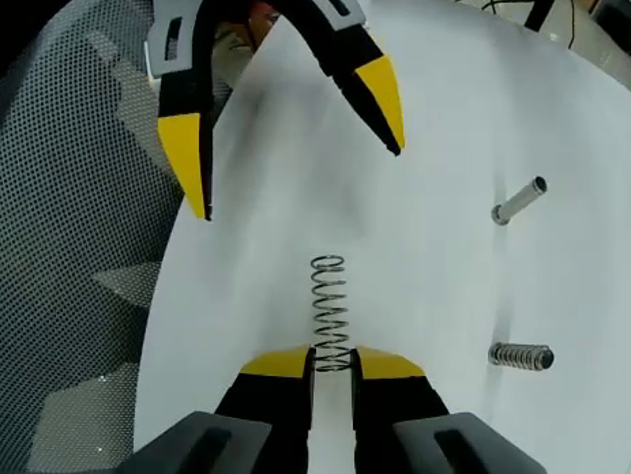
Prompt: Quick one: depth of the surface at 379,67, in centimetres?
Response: 12.3 cm

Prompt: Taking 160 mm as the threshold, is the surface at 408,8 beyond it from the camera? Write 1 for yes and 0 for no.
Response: 1

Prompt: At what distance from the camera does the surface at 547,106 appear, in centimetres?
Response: 22.7 cm

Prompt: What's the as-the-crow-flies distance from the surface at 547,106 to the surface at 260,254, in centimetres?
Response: 34.4 cm

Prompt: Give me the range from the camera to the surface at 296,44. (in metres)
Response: 0.262 m

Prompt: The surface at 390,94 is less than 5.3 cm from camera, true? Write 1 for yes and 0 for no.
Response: 0

